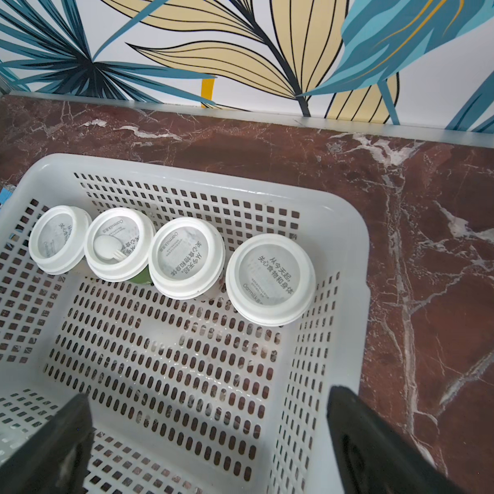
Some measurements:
- the pale perforated plastic basket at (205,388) distance from fingertips: 20 cm.
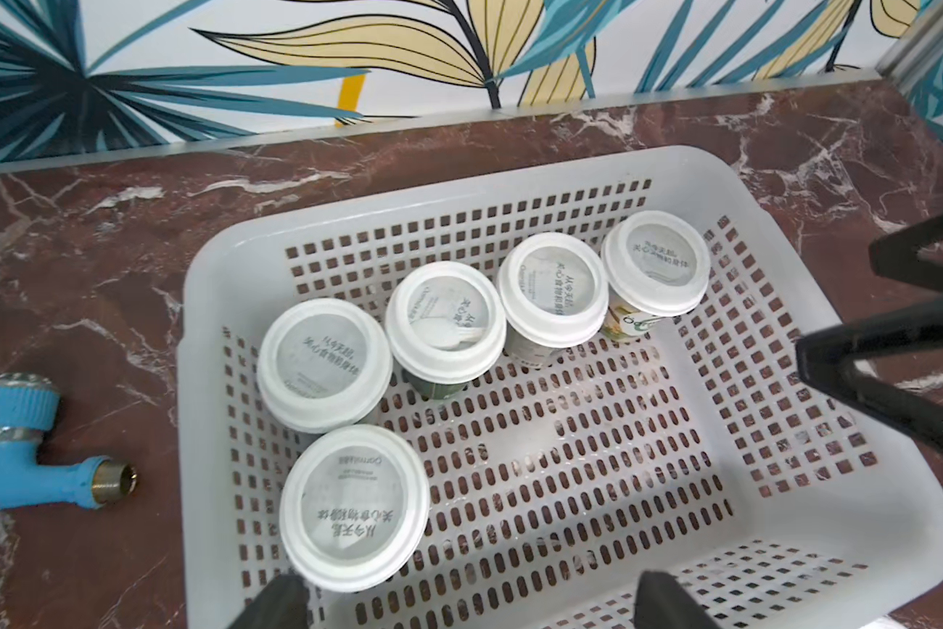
- the pale perforated plastic basket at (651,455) distance from fingertips: 28 cm.
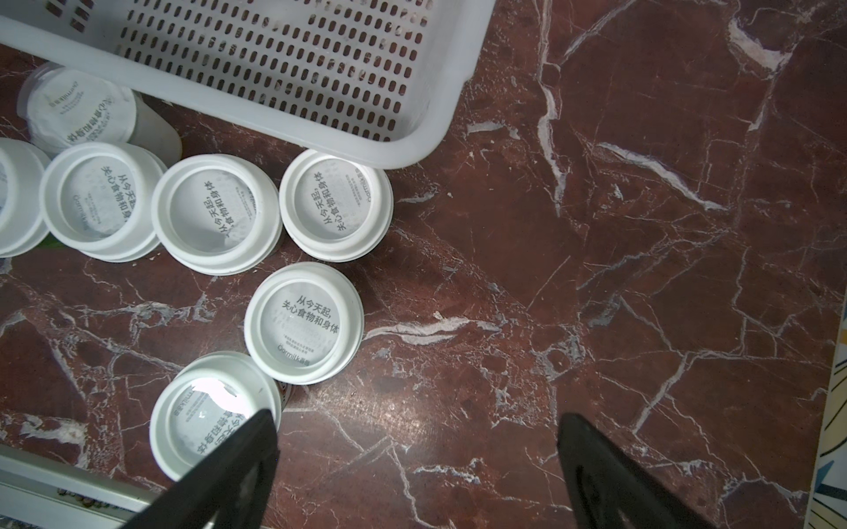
- the pale perforated basket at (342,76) distance from fingertips: 27 cm.
